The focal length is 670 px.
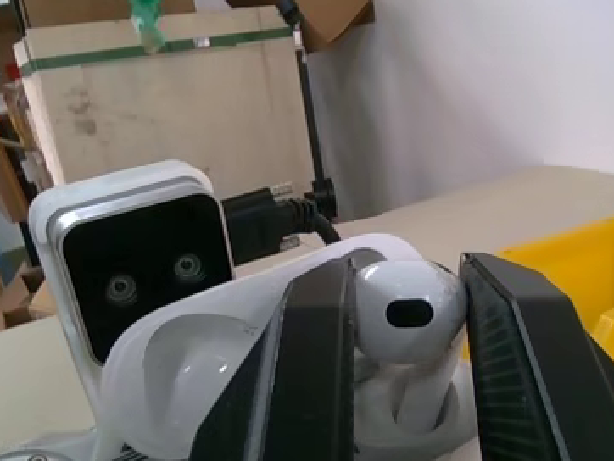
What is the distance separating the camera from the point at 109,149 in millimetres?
967

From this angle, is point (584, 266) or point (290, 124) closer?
point (584, 266)

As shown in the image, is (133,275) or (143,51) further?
(143,51)

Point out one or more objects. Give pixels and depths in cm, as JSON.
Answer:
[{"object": "earbuds", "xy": [409, 312], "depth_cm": 9.0}]

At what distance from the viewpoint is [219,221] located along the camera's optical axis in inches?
7.15

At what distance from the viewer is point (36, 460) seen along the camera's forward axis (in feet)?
0.740

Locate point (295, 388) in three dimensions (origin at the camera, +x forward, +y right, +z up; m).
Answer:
(0.065, -0.001, -0.015)

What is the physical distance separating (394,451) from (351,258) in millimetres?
29

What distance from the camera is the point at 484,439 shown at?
77 millimetres

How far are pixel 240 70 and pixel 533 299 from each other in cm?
99.2

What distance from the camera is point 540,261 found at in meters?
0.433

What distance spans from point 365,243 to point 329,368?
43mm

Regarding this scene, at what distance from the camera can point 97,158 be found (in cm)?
96.3

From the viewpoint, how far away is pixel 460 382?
0.100 meters

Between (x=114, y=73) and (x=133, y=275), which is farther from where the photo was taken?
(x=114, y=73)

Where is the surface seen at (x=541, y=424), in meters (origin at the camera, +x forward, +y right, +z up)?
(0.060, 0.022, -0.018)

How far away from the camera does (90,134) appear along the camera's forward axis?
95.4cm

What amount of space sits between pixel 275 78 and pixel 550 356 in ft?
3.352
